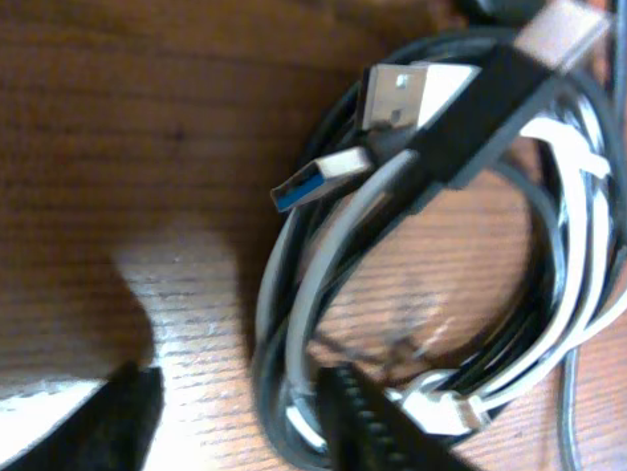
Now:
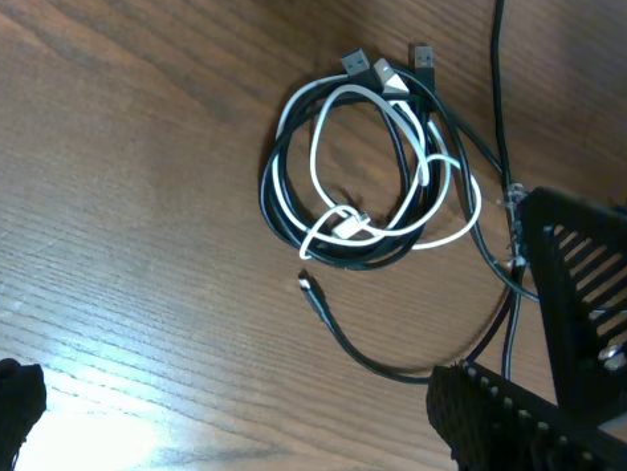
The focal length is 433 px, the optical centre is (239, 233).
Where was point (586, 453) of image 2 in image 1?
on the gripper
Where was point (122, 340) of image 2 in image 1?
out of view
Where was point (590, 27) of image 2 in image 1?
out of view
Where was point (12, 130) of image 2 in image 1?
out of view
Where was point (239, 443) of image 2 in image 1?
out of view
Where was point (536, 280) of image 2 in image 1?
moved
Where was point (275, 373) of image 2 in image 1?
out of view
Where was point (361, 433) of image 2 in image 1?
out of view
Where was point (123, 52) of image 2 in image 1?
out of view
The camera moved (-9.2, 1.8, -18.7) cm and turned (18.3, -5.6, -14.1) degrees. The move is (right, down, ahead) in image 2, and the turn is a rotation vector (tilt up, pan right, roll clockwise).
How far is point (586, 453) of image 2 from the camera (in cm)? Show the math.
Same point in image 1: it moves with the camera, so can't triangulate
Estimated depth: about 6.0 cm
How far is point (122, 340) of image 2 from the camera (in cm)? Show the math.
Same point in image 1: out of view, so can't triangulate
Estimated depth: about 24.7 cm
